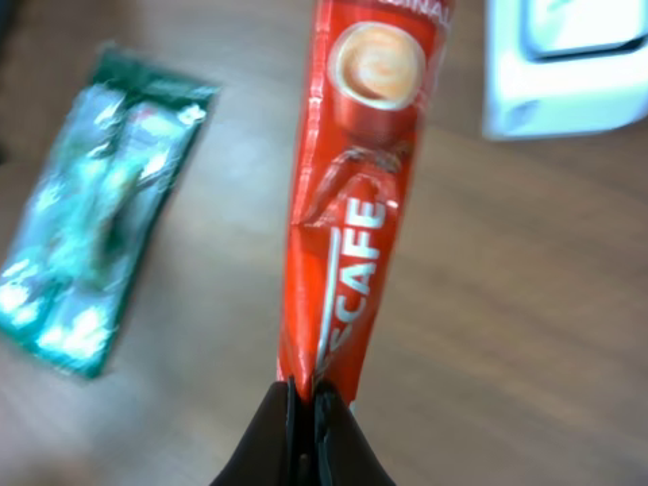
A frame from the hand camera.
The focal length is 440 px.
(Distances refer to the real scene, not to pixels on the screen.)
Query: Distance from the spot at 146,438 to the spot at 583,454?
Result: About 33.5 centimeters
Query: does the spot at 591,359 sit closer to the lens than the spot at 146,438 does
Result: Yes
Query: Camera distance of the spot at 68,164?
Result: About 41.4 centimeters
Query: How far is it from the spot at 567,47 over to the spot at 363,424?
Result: About 27.8 centimeters
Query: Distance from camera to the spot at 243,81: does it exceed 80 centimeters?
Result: No
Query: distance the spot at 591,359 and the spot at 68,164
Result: About 46.8 centimeters
